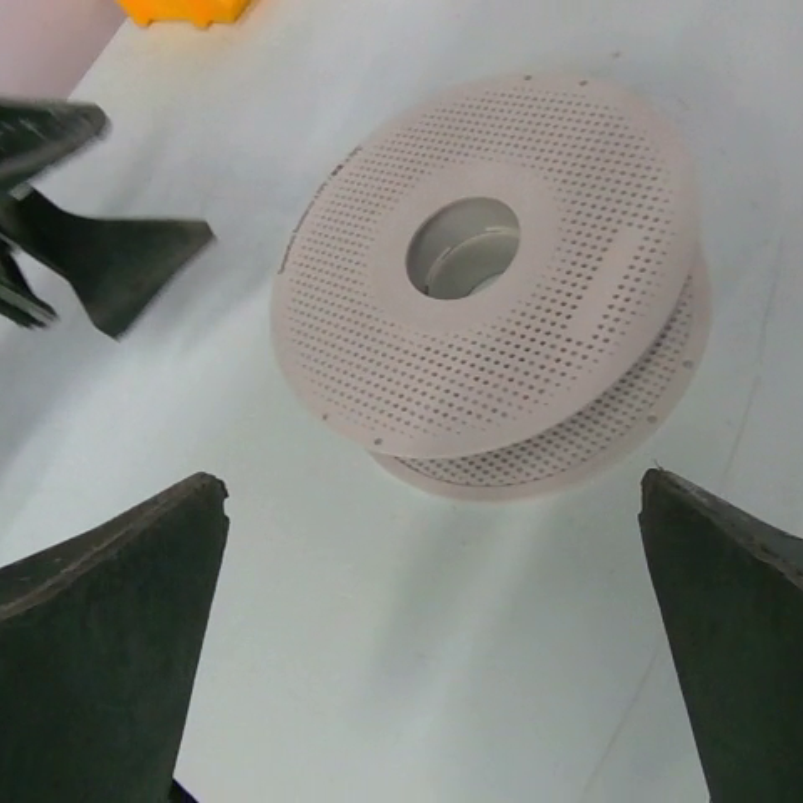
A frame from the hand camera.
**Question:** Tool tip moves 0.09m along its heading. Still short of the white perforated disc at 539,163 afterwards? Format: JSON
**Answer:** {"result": true}

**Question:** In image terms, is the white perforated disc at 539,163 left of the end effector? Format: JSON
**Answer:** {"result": false}

